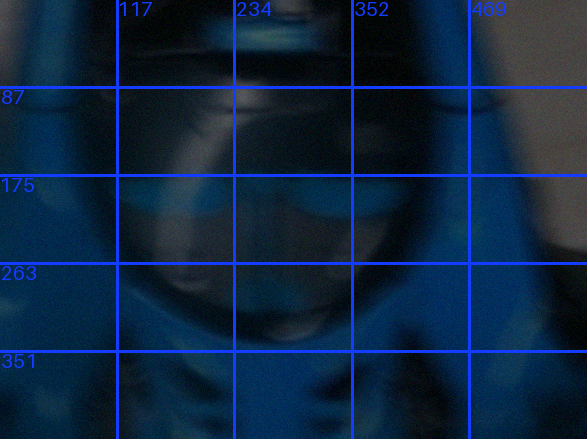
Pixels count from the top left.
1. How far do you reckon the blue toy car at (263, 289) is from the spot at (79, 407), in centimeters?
Approximately 2.0 centimeters
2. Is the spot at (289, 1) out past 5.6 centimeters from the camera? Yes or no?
Yes
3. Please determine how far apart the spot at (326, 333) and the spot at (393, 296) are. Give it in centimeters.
Approximately 0.7 centimeters
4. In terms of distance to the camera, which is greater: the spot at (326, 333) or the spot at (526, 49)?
The spot at (526, 49)
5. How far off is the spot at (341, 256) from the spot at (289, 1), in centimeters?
Approximately 2.7 centimeters
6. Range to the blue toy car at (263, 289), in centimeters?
Approximately 7.4 centimeters
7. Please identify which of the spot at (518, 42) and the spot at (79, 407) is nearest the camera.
The spot at (79, 407)
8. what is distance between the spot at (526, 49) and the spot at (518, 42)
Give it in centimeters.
Approximately 0.2 centimeters
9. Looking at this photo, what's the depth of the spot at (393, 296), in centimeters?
Approximately 7.6 centimeters
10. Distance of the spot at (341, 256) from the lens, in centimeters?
Approximately 7.6 centimeters
